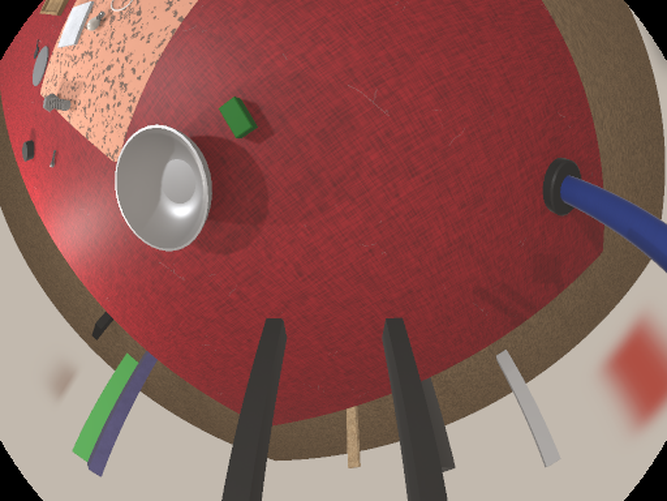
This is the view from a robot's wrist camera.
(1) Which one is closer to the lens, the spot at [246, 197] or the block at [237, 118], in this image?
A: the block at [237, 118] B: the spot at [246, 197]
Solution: A
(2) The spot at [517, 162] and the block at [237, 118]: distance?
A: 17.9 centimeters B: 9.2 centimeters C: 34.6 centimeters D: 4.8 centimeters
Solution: C
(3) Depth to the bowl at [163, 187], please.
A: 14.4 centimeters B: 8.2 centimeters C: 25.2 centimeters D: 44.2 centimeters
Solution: C
